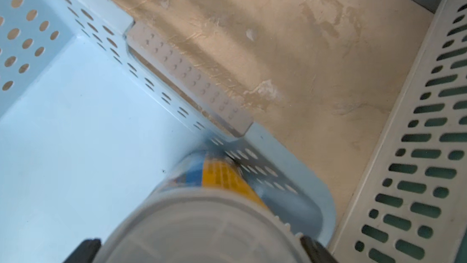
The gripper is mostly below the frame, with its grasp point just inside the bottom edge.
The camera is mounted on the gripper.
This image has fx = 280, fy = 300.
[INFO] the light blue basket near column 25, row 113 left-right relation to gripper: Left
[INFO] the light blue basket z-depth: 21.7 cm
